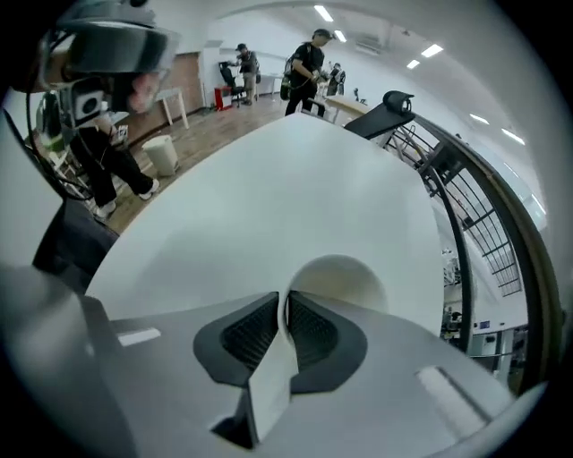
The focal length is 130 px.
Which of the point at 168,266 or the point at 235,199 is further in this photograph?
the point at 235,199

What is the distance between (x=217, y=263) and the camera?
169mm

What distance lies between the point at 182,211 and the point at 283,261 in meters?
0.189

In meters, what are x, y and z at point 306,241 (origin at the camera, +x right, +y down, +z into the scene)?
(0.031, 0.024, 0.202)

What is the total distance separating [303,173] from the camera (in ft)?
0.907

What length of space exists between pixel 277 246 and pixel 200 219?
13.1 centimetres

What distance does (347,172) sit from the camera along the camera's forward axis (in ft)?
1.015

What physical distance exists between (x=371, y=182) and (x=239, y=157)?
32.9 centimetres

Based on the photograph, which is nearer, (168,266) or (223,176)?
(168,266)

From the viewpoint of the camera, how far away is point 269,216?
0.214 meters

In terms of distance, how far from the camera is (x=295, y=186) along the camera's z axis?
255mm

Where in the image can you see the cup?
[339, 285]

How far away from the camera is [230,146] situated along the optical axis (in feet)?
0.979

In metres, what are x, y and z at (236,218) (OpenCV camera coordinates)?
(-0.077, -0.012, 0.205)

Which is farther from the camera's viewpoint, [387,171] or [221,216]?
[387,171]

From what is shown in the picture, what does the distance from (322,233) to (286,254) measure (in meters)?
0.069

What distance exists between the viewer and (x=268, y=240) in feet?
0.639

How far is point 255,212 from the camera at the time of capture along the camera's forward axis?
21.5cm
